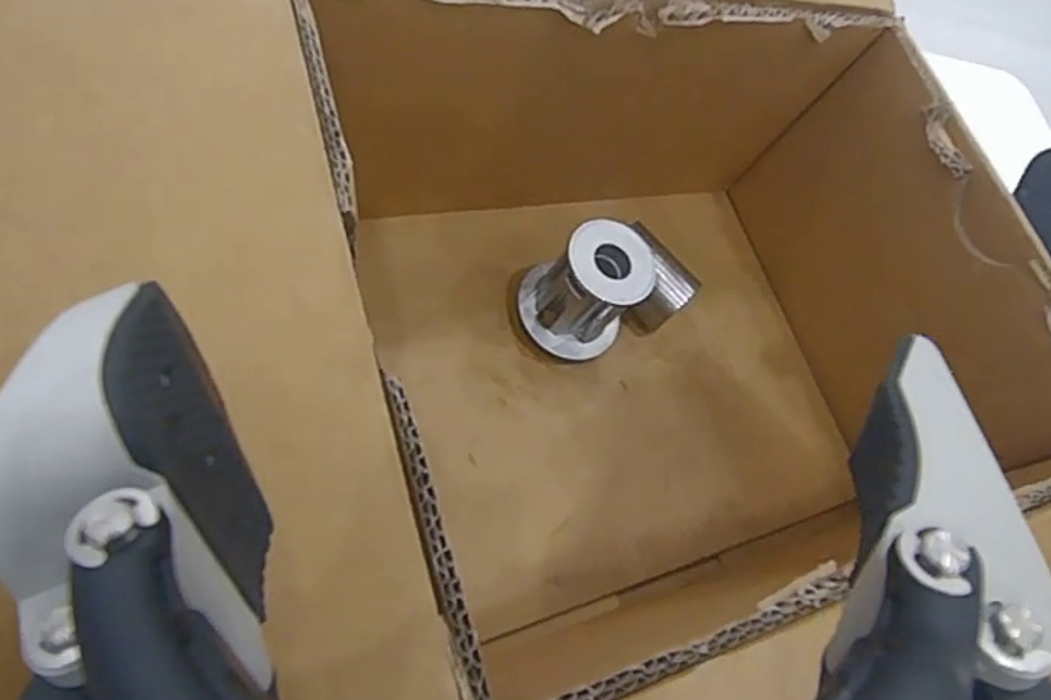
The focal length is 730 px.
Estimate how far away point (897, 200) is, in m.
0.373
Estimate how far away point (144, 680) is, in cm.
6.8
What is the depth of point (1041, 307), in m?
0.313
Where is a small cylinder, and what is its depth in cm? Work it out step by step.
Pixel: (574, 299)
Edges: (535, 343), (641, 237)
Apparent size = √((641 − 535)² + (343 − 237)²) = 150 px
Real size ≈ 7.4 cm
Depth = focal length × real size / apparent size = 730 × 7.4 / 150 = 36.0 cm
